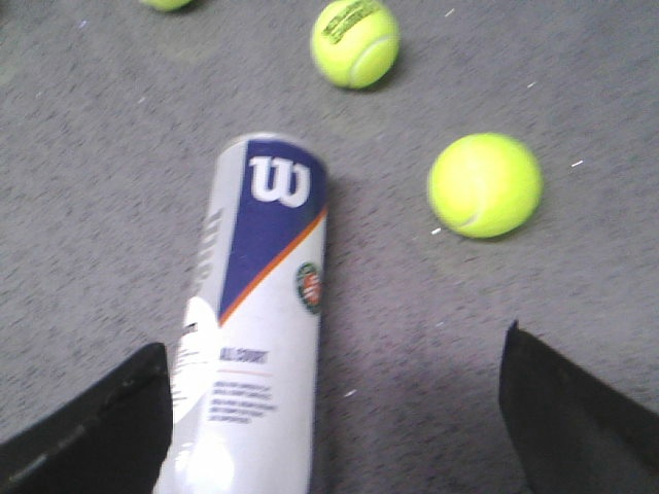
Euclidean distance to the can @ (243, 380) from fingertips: 13 centimeters
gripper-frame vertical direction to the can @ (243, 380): down
